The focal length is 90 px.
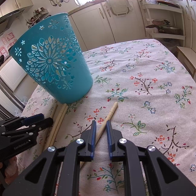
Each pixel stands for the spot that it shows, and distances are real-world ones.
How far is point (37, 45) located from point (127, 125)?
163 mm

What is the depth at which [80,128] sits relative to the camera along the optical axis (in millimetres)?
142

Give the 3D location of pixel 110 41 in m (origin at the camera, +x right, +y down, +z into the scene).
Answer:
(0.145, -0.660, 0.933)

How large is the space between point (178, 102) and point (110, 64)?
7.09 inches

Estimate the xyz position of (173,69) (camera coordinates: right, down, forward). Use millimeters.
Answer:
(155, -61, 138)

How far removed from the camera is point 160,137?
0.086m

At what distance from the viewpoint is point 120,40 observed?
88.7cm

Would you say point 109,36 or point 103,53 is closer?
point 103,53

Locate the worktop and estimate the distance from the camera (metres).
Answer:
[154, 78], 0.146 metres

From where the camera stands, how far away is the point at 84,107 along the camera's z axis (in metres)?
0.166

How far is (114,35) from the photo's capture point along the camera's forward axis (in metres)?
0.859

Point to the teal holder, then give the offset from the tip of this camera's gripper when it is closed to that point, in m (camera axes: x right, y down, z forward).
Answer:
(52,63), offset (-0.073, -0.091, -0.011)

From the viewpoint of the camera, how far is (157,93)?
0.126m

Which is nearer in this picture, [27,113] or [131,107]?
[131,107]

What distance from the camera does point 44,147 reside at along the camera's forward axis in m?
0.136

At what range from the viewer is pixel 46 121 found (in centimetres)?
15.5

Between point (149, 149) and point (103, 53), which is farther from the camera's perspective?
point (103, 53)

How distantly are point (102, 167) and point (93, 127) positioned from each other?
0.173 ft

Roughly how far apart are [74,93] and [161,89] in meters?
0.155
